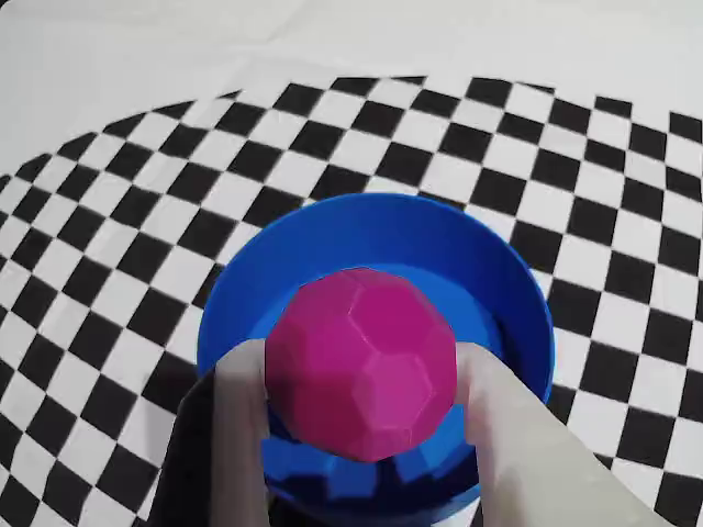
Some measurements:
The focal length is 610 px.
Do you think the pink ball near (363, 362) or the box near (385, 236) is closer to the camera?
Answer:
The pink ball.
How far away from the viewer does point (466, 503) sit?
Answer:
15.0 cm.
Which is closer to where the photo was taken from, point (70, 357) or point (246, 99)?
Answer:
Point (70, 357).
